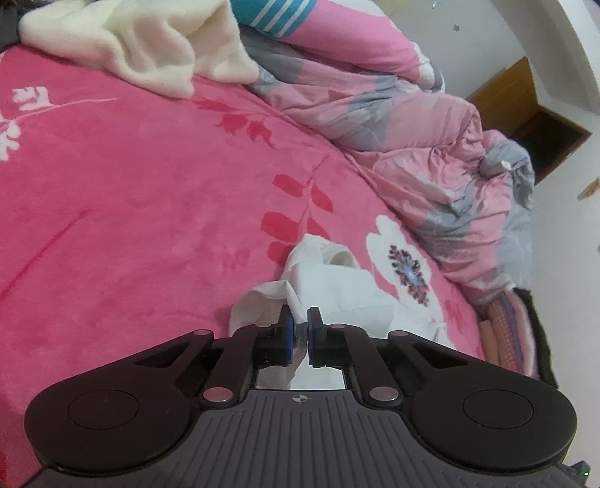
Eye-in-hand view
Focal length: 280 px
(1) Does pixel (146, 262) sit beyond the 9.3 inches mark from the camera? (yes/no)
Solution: No.
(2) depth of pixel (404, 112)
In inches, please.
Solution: Approximately 21.1 inches.
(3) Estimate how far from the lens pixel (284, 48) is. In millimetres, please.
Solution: Approximately 428 millimetres.
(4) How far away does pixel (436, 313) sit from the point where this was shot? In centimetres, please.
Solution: Approximately 47.4 centimetres.
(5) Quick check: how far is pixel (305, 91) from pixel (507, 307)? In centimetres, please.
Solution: Approximately 72.8 centimetres.
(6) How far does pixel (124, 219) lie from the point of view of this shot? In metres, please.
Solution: Approximately 0.159 metres.
